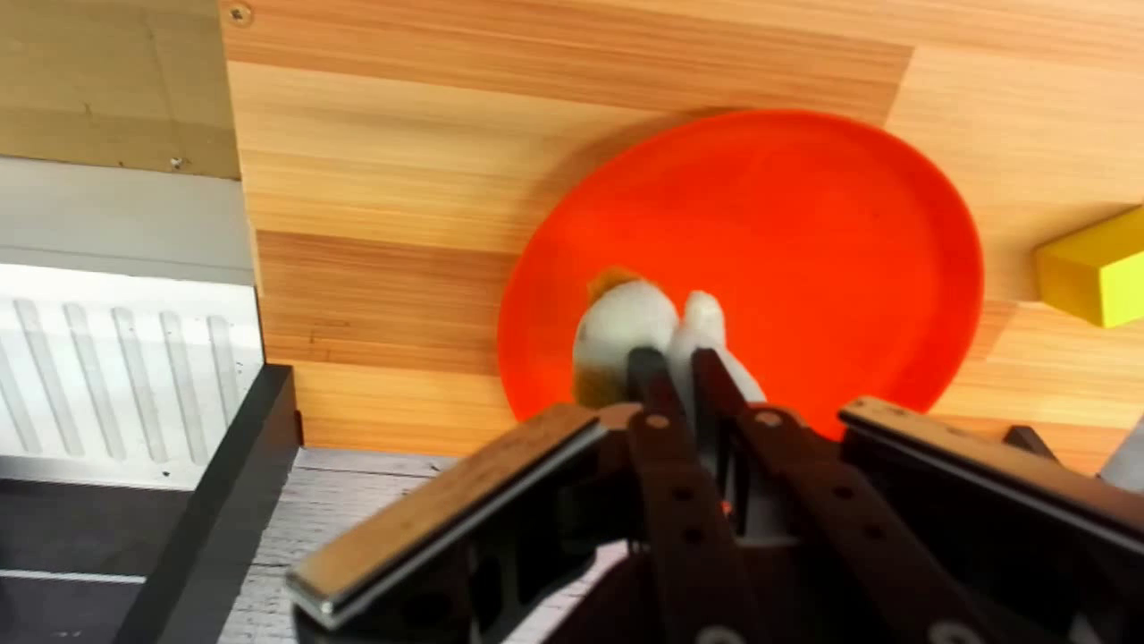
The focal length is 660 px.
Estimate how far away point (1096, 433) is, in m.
0.316
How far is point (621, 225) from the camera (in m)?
0.248
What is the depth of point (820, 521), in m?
0.090
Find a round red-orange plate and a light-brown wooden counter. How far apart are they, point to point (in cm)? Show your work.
Round red-orange plate: pixel (830, 258), depth ≈ 26.0 cm
Light-brown wooden counter: pixel (392, 162), depth ≈ 23.7 cm
Difference across the image ≈ 17.0 cm
Depth difference = 26.0 − 23.7 = 2.3 cm
Straight-line distance = √(difference across the image² + depth difference²) = √(17.0² + 2.3²) = 17.2 cm
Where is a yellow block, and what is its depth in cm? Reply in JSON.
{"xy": [1090, 268], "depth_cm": 24.3}
